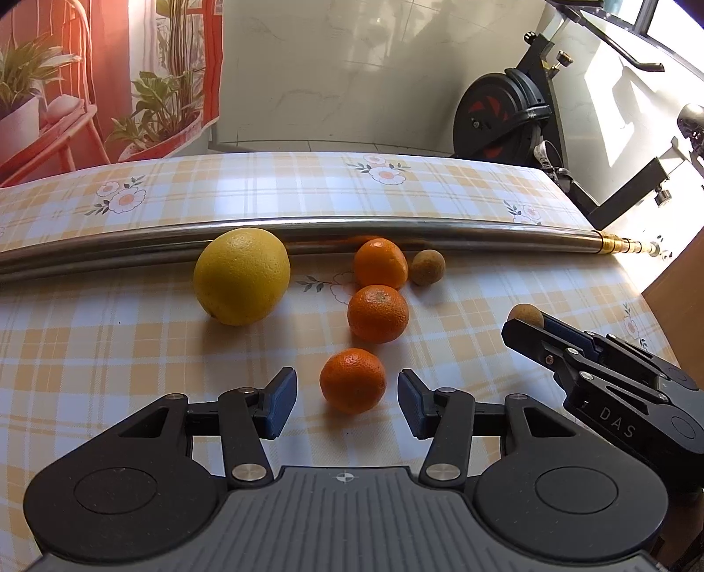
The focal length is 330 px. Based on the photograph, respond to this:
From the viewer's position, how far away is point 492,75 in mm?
913

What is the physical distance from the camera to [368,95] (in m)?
1.148

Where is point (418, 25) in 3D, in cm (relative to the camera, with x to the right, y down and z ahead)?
(27.7, -104.7, 91.6)

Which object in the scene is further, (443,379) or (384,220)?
(384,220)

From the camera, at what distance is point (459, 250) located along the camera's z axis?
0.896ft

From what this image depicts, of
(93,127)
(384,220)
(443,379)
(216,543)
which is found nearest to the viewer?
(216,543)

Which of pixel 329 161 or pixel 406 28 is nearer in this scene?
pixel 329 161

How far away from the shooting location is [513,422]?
2.99 inches

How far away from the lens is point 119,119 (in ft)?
1.814

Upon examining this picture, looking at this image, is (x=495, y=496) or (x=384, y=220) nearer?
(x=495, y=496)

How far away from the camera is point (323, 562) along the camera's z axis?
0.126 feet

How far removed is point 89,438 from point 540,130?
1.189 metres

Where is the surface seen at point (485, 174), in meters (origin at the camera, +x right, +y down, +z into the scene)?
(0.189, -0.167, 0.396)

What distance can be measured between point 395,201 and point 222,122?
42.61 inches

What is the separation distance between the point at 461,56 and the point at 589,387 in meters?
1.448

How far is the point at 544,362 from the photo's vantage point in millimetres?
161

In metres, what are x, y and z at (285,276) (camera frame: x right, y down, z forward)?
(-0.035, -0.013, 0.189)

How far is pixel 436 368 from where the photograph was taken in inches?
8.21

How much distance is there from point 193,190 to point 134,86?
0.600 m

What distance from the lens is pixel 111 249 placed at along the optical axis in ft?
0.624

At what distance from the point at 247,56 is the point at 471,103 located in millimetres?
856

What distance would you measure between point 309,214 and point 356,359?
154 mm

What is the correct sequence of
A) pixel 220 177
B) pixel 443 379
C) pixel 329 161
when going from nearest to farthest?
pixel 443 379
pixel 220 177
pixel 329 161
